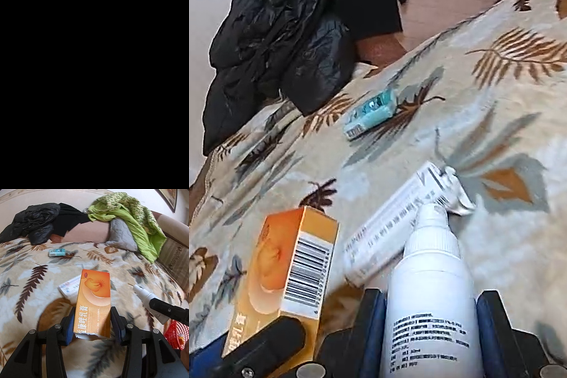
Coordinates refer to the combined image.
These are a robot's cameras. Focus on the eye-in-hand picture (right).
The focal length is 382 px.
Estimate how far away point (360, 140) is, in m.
0.493
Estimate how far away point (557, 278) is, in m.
0.208
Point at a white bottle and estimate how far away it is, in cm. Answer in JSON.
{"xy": [429, 332], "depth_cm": 10.0}
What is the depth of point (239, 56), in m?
0.696
